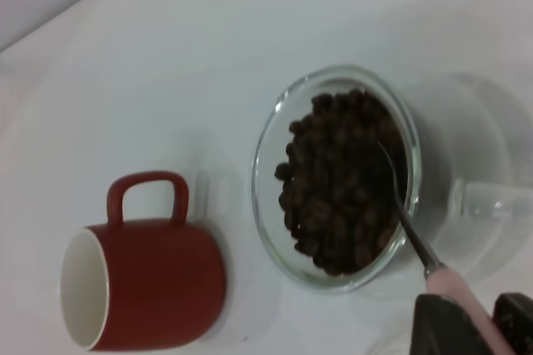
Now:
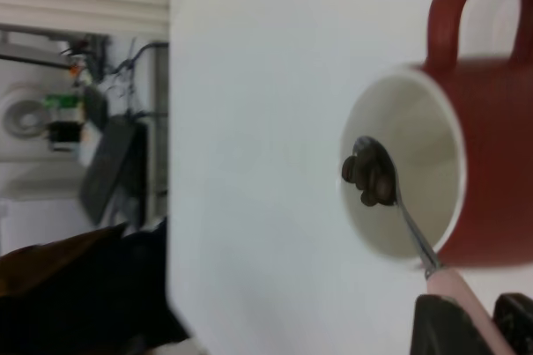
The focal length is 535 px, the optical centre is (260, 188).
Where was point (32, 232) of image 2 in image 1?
out of view
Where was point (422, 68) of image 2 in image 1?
[99, 228]
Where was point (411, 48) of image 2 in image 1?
[139, 206]
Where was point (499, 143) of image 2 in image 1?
[131, 274]
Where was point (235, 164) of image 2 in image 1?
[28, 288]
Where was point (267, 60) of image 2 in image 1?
[56, 202]
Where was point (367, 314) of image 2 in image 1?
out of view
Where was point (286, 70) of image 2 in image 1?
[69, 212]
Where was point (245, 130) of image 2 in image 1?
[38, 259]
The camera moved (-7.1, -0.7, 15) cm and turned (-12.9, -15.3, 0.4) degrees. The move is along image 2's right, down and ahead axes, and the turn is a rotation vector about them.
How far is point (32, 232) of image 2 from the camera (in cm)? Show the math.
In image 1: out of view, so can't triangulate
Depth by eye ≈ 275.3 cm
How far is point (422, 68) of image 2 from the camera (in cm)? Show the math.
In image 1: (99, 228)
Lens distortion: small
Corrected for the turn = (99, 228) rotated by (12.9, 15.3, -0.4) degrees = (246, 108)
Parallax in x = 246 - 422 = -176 px
Pixels from centre = 246 - 260 = -14 px
Depth = (focal length * move right - pixels from centre * move ahead) / parallax = (535 * (-7.1) - (-14) * 15) / (-176) = (-3798.5 - (-210)) / (-176) = -3588.5 / (-176) = 20.4 cm
